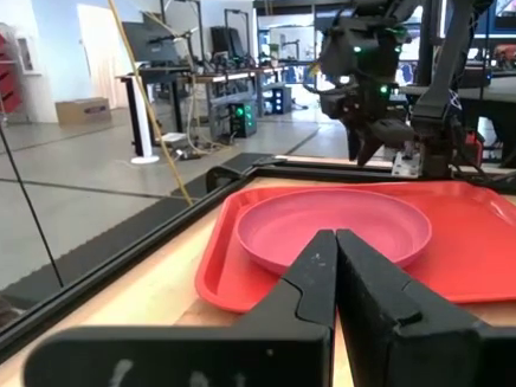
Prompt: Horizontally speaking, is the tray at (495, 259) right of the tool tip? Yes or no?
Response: yes

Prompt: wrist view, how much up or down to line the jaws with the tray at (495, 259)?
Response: 18.6 cm down

